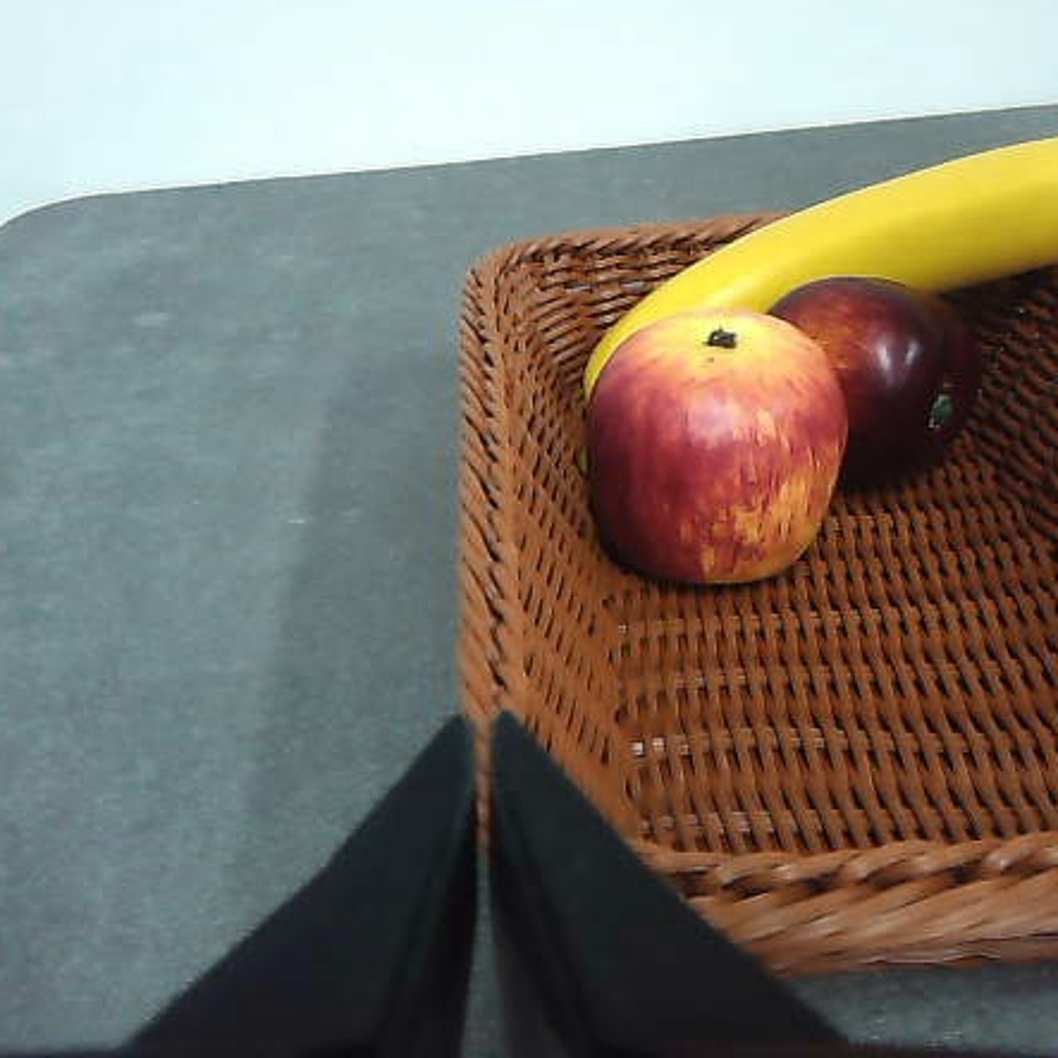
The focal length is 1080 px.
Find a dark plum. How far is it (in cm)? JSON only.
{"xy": [889, 368], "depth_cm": 31.5}
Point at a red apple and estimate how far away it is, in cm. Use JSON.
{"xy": [717, 445], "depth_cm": 27.3}
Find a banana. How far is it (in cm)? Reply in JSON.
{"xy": [896, 220], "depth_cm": 34.5}
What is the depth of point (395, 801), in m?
0.100
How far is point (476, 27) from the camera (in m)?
0.656
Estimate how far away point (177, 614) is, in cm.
33.5
